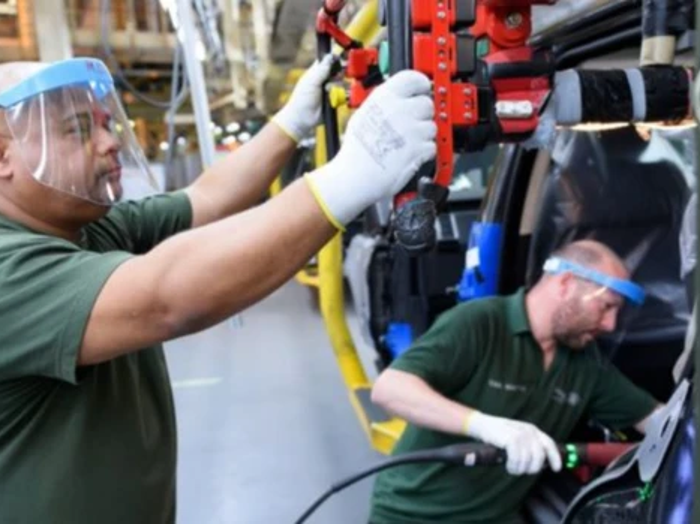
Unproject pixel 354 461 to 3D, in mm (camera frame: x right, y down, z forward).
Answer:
(24, 1047, 3628)

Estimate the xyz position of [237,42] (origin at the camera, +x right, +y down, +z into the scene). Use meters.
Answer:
(-1.35, -2.64, 8.38)

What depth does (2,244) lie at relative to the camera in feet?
3.71

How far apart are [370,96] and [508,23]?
1.22 feet

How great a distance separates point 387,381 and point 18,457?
0.96 metres

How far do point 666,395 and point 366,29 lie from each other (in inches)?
69.2

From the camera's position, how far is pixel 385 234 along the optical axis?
3713 millimetres

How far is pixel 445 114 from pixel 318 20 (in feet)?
1.65

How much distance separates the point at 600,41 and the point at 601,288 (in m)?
0.67

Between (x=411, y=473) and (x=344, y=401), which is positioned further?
(x=344, y=401)

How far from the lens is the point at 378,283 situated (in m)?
3.90

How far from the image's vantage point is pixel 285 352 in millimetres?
5626

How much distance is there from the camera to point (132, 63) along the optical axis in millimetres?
9411

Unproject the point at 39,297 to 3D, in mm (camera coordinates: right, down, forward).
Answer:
(-469, 53, 1062)

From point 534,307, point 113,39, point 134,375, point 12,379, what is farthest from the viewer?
point 113,39

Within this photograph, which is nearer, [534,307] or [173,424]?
[173,424]

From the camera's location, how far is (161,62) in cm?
908

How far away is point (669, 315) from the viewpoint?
2.48 meters

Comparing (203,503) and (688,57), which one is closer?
(688,57)

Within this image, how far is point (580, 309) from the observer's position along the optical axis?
194cm

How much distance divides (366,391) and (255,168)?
2.10 meters

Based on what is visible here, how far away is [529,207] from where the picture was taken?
271 cm

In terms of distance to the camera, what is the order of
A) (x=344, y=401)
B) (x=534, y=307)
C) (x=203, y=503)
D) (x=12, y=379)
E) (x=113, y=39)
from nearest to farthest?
(x=12, y=379), (x=534, y=307), (x=203, y=503), (x=344, y=401), (x=113, y=39)
